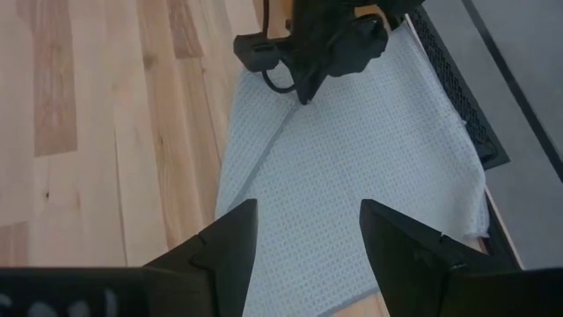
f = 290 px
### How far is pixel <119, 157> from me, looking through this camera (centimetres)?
Depth: 35.1 cm.

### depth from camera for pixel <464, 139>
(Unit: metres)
About 0.411 m.

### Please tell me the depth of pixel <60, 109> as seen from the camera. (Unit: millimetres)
Maybe 358 mm.

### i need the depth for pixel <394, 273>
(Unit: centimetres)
About 8.1 cm from the camera.

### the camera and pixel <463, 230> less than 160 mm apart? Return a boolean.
False

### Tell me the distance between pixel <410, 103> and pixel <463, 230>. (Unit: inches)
About 7.8 in.

